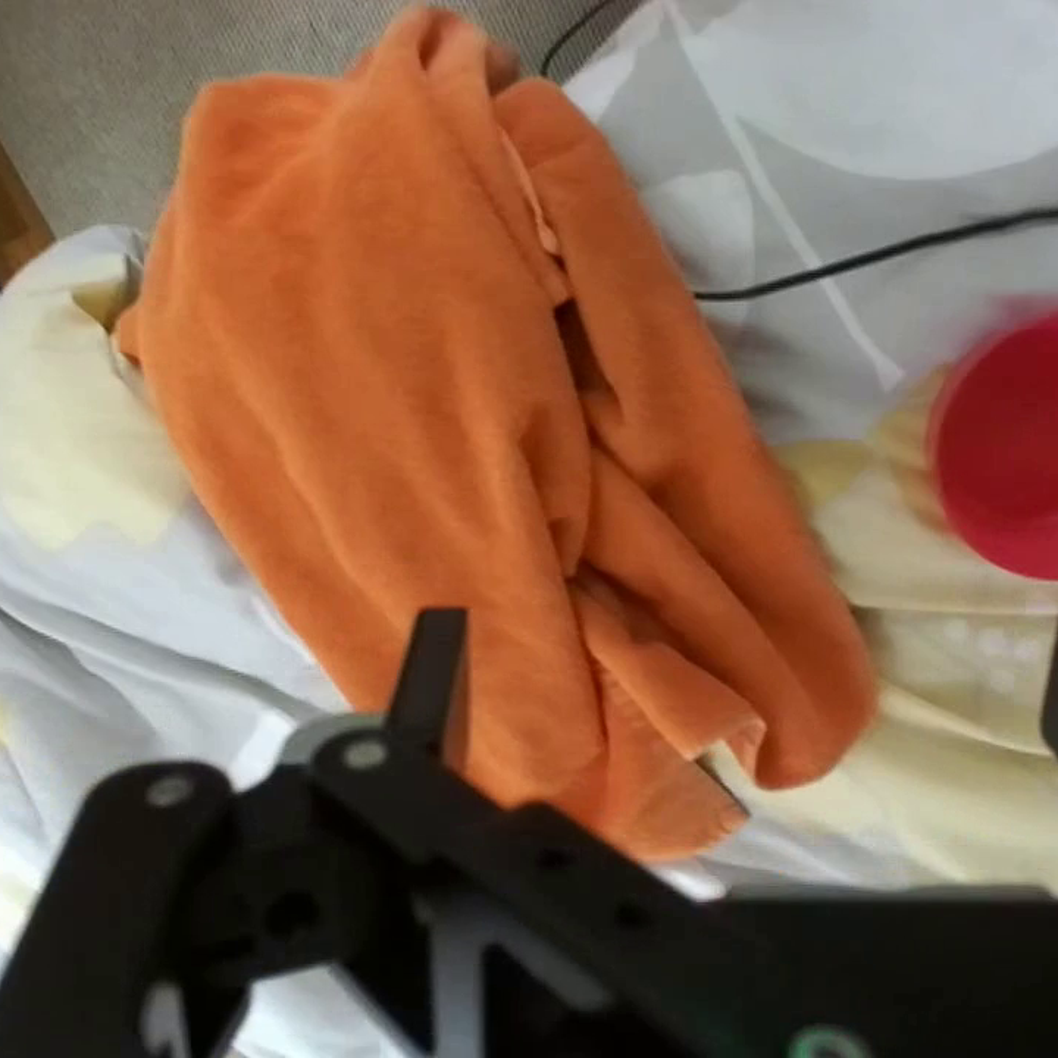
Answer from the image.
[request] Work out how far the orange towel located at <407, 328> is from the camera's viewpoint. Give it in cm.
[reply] 49 centimeters
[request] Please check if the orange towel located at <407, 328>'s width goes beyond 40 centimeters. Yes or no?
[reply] No
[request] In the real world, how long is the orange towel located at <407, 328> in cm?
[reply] 52 centimeters
